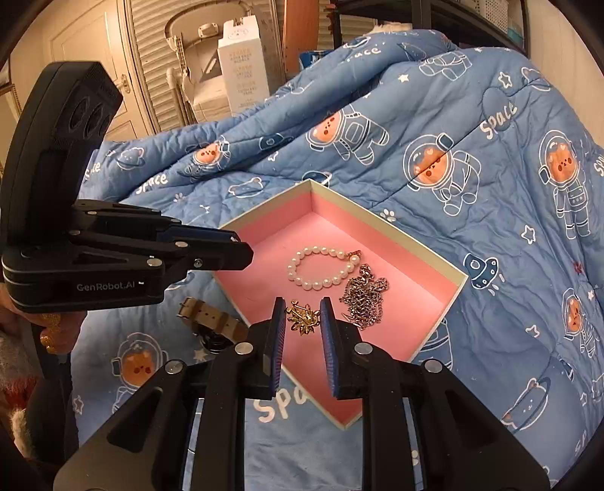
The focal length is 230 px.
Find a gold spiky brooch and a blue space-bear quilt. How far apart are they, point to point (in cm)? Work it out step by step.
Gold spiky brooch: at (302, 320), depth ≈ 19.8 cm
Blue space-bear quilt: at (491, 264), depth ≈ 20.3 cm
Offset across the image ≈ 22.5 cm
Depth offset = 20.3 − 19.8 = 0.5 cm
Straight-line distance = √(offset across the image² + depth offset²) = √(22.5² + 0.5²) = 22.5 cm
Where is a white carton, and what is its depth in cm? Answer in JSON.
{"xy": [241, 59], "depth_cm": 43.2}
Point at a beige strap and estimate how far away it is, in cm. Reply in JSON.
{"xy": [211, 313], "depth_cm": 16.0}
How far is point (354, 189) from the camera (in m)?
0.303
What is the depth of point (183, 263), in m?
0.105
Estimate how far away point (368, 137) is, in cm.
26.1
